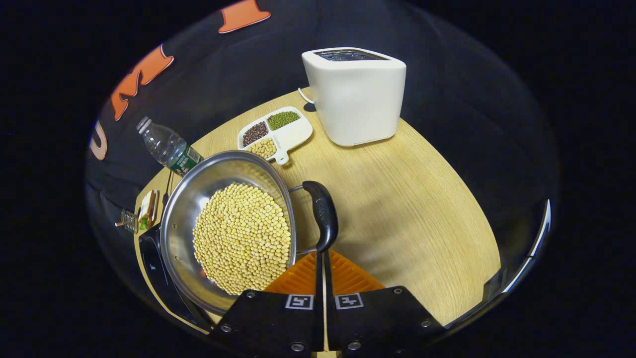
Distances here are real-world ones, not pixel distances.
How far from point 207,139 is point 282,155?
1.241ft

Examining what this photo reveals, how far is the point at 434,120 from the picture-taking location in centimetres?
44.0

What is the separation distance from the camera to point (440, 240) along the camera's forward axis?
0.162m

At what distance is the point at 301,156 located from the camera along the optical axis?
0.292m

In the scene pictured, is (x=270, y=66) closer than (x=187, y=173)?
No

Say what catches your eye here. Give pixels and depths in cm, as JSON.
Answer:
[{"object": "steel pot", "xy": [229, 226], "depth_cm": 22.3}]

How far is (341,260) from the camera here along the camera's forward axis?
0.112 m

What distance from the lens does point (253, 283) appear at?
6.62 inches

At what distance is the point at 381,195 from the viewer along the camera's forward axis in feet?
0.723

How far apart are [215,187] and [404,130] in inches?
15.50

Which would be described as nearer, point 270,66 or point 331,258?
point 331,258

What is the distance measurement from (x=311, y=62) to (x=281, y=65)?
0.374 metres

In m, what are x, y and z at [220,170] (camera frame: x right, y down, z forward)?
(-0.177, -0.025, 0.245)

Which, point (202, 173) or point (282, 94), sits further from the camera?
point (282, 94)

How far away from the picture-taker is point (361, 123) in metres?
0.219

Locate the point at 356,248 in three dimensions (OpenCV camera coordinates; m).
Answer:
(0.048, 0.098, 0.189)

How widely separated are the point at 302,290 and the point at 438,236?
0.201 m

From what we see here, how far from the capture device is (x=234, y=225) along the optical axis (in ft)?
0.733
